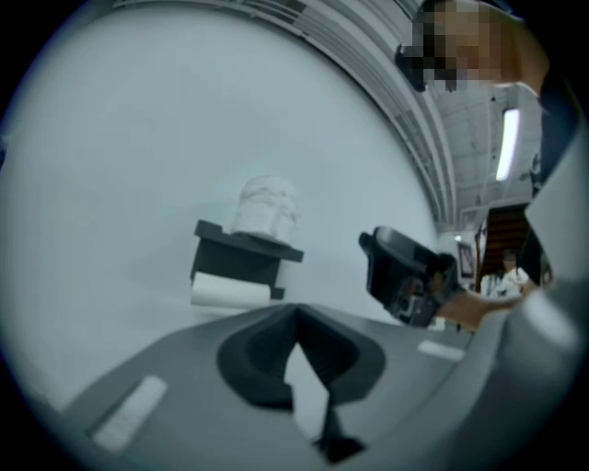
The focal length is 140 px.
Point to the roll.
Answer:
[265,206]

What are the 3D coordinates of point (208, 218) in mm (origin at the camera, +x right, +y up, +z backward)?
(-166, 32, -237)

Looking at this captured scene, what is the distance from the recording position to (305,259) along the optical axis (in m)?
0.35

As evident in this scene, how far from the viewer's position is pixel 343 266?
423 mm

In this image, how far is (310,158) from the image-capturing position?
392mm

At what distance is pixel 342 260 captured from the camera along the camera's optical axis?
1.381ft

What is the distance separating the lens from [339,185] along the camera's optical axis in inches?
17.65

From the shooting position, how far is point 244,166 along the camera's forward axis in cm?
28.3

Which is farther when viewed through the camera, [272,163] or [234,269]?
[272,163]

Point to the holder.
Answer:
(241, 251)

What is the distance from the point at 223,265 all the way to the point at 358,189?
531 millimetres

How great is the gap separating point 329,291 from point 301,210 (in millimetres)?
246

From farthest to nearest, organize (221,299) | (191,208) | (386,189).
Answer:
(386,189), (191,208), (221,299)

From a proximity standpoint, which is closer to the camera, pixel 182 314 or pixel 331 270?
pixel 182 314

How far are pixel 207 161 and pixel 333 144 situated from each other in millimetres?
441

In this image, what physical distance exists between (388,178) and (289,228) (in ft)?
2.79

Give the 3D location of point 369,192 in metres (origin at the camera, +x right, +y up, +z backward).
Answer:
(0.326, 0.189, -0.562)

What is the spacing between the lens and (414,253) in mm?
147

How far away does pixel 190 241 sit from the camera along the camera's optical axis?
0.22 metres
